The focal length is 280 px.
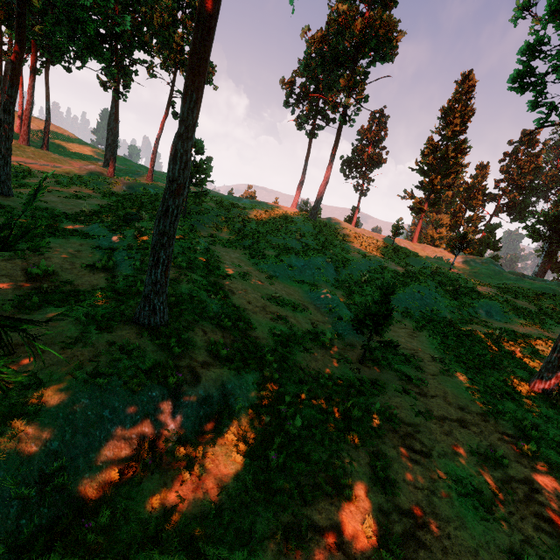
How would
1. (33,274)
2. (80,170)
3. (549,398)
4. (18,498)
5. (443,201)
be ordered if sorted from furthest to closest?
(443,201), (80,170), (549,398), (33,274), (18,498)

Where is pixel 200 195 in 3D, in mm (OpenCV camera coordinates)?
(-6354, -6776, 22469)

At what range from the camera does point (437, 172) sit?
4259 cm

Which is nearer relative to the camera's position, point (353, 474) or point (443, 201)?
point (353, 474)

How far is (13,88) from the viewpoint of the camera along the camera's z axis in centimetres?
1572

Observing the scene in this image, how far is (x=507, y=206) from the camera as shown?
5459cm

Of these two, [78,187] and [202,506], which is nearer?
[202,506]

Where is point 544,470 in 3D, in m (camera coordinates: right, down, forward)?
(7.80, 5.61, 8.25)

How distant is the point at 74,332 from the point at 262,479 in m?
5.78

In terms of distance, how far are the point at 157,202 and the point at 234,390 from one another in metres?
23.7

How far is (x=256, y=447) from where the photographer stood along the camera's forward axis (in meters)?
6.43

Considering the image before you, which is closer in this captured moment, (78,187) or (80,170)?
(78,187)

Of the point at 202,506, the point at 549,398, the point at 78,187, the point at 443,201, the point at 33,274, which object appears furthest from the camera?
the point at 443,201

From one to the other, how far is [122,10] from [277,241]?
26.8 m

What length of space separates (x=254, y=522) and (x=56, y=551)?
2.93 meters

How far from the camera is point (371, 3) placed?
29688mm

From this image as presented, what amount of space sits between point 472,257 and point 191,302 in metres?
42.0

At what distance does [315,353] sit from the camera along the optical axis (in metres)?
11.4

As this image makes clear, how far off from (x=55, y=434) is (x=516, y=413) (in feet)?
45.9

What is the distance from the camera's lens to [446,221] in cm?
5497

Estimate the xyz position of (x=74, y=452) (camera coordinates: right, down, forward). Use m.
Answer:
(-3.64, 3.06, 4.96)

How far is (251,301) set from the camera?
13.7m

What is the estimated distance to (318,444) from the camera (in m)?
6.98
